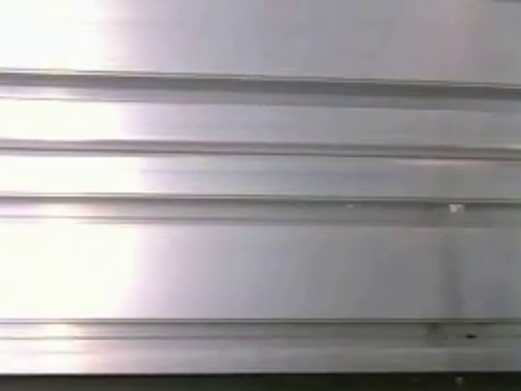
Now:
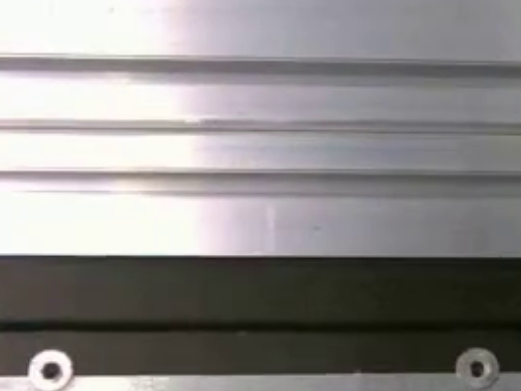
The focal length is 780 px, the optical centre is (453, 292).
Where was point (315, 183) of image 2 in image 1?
[103, 207]
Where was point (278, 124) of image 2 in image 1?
[62, 143]
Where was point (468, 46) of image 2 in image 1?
[275, 59]
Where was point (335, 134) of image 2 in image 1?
[126, 154]
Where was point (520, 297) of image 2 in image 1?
moved
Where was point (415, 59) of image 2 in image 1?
[216, 73]
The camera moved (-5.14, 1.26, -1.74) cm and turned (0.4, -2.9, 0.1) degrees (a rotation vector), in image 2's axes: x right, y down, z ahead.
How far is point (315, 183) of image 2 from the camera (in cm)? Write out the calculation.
In image 1: (103, 207)
Lens distortion: small
Corrected for the turn = (103, 207) rotated by (-0.4, 2.9, -0.1) degrees = (150, 215)
Parallax in x = 150 − 315 = -165 px
Pixels from centre = 150 − 453 = -303 px
Depth = (focal length × move right − pixels from centre × move ahead) / parallax = (780 × (-5.14) − (-303) × (-1.74)) / (-165) = (-4009.2 − 527.22) / (-165) = -4536.42 / (-165) = 27.5 cm
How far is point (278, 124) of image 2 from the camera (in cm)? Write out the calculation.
In image 1: (62, 143)
Lens distortion: small
Corrected for the turn = (62, 143) rotated by (-0.4, 2.9, -0.1) degrees = (110, 153)
Parallax in x = 110 − 278 = -168 px
Pixels from centre = 110 − 453 = -343 px
Depth = (focal length × move right − pixels from centre × move ahead) / parallax = (780 × (-5.14) − (-343) × (-1.74)) / (-168) = (-4009.2 − 596.82) / (-168) = -4606.02 / (-168) = 27.4 cm
